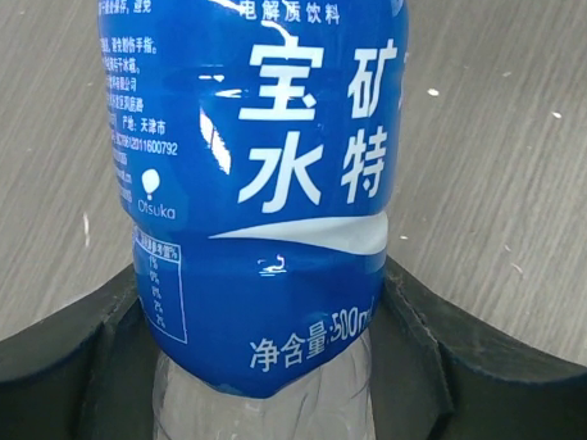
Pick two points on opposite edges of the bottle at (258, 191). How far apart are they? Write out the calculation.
Physical size: about 4.7 cm
Edge pixels: (119, 191), (391, 191)
Size in the image = 391 - 119 = 272 px
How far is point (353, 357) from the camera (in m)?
0.11
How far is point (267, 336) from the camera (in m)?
0.09
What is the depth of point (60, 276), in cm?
37.4
